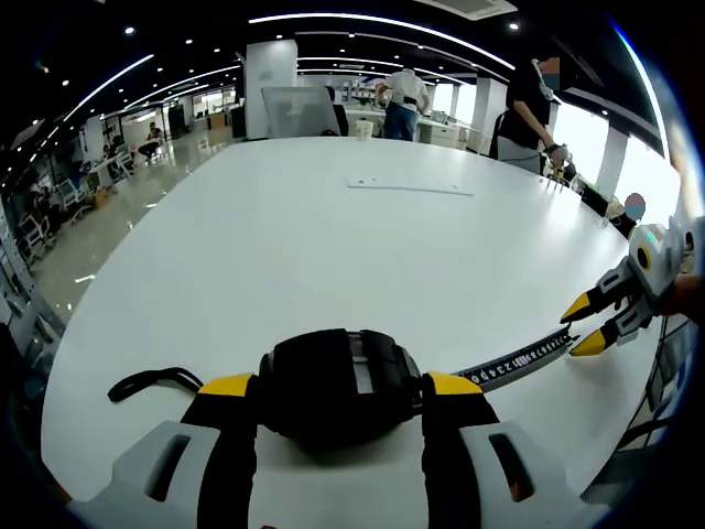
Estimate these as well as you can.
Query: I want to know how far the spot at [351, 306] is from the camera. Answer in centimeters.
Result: Depth: 22.4 cm.
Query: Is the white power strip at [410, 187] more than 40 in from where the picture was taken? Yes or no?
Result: no
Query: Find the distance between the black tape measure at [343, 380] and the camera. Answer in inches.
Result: Its depth is about 3.2 in.
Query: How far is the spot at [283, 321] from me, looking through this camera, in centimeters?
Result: Looks like 20.6 cm.
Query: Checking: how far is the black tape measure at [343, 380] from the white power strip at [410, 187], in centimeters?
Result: It comes to 46.6 cm.
